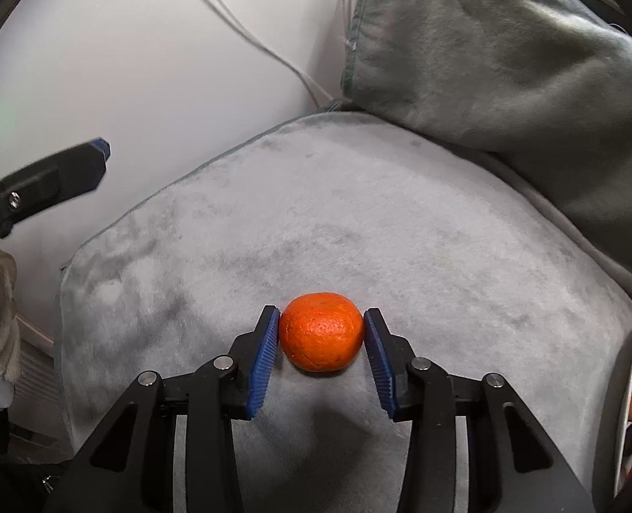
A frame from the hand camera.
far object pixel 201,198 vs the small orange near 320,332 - pixel 201,198
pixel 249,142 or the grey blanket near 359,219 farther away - pixel 249,142
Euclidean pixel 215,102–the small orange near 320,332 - 26.8 centimetres
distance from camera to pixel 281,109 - 29.2 centimetres
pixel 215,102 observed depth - 23.6 centimetres
